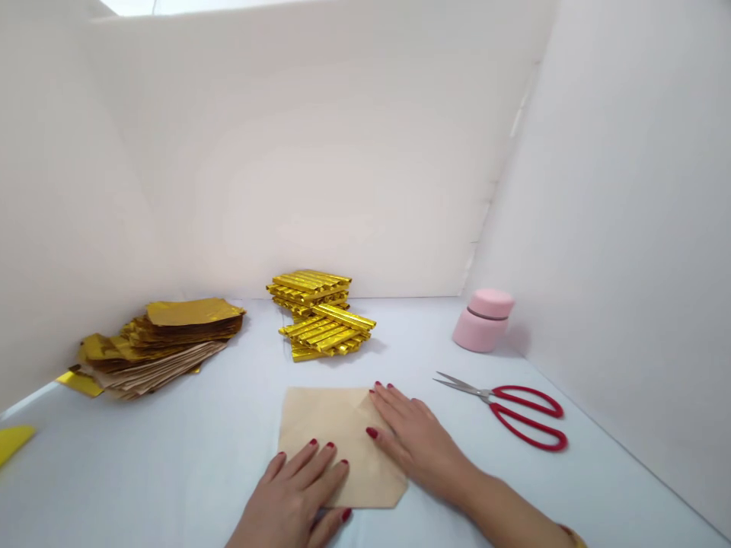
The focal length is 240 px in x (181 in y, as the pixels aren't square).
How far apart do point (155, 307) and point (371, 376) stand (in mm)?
498

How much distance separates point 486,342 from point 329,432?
364mm

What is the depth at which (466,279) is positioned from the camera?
770 millimetres

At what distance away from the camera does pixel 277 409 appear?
0.337m

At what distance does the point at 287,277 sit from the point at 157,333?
306 millimetres

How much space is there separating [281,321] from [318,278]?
0.169 metres

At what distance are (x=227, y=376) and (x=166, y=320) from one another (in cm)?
19.4

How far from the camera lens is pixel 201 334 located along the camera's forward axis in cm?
43.0

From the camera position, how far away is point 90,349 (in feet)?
1.066

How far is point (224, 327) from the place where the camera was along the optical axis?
46.9 cm

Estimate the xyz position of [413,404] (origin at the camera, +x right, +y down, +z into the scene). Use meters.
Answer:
(0.065, 0.247, 0.356)

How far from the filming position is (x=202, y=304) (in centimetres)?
51.7

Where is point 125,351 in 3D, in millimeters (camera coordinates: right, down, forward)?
(-428, 186, 351)

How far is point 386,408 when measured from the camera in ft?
1.104

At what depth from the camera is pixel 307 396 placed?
351 millimetres

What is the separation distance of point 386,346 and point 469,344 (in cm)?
16.3

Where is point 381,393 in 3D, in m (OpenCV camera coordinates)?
(0.022, 0.238, 0.365)

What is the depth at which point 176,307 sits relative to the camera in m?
0.473
